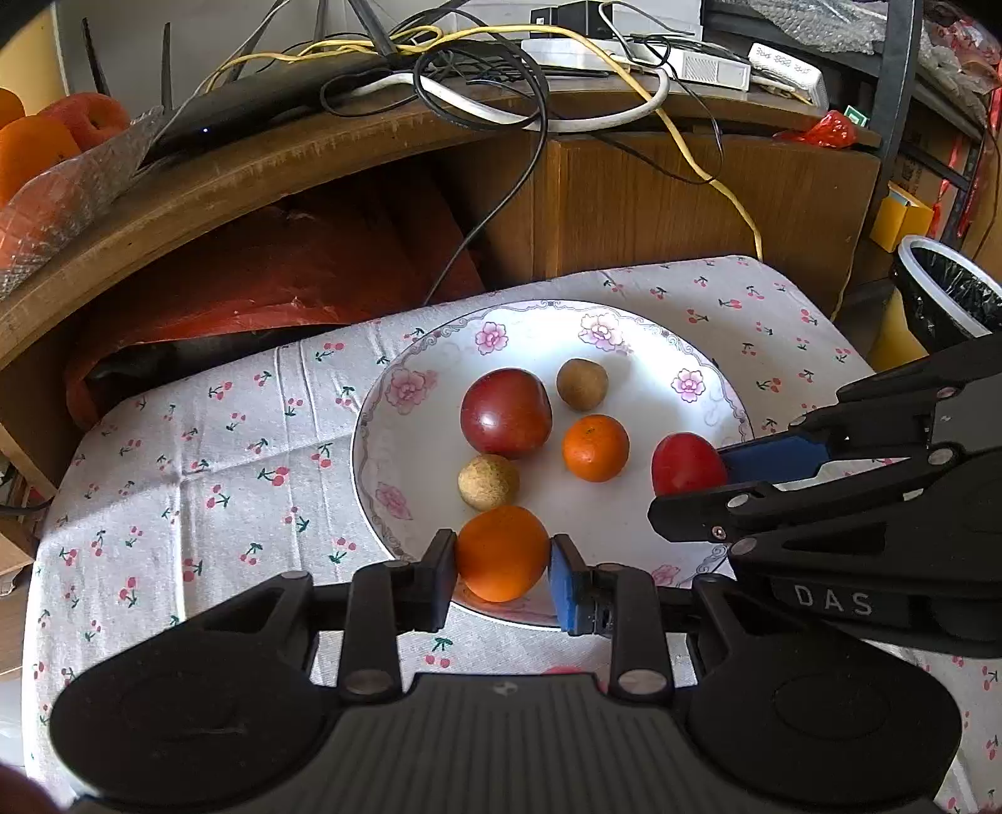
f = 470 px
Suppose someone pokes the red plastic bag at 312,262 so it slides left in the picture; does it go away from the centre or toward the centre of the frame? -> Away from the centre.
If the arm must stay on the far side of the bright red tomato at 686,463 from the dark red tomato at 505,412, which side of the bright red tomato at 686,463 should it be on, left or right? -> Right.
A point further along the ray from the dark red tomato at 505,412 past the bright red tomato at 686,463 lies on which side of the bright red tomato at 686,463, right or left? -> Right.
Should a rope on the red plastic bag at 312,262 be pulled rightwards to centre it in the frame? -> Yes.
